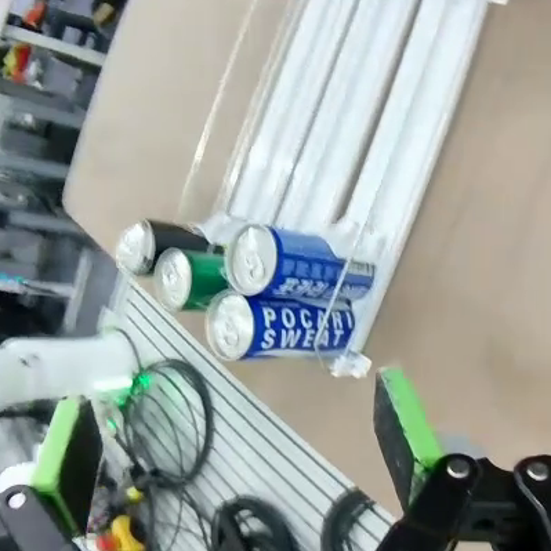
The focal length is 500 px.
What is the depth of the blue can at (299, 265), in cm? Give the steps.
Actual size ≈ 4.8 cm
Edges: (297, 297), (302, 233)
Apparent size = √((302 − 297)² + (297 − 233)²) = 64 px
Depth = focal length × actual size ÷ apparent size = 500 × 4.8 ÷ 64 = 37.5 cm
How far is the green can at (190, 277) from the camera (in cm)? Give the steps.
Actual size ≈ 4.9 cm
Edges: (190, 252), (190, 310)
Apparent size = 310 − 252 = 58 px
Depth = focal length × actual size ÷ apparent size = 500 × 4.9 ÷ 58 = 42.2 cm
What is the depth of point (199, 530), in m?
0.777
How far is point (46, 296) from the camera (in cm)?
299.2
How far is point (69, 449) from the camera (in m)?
0.111
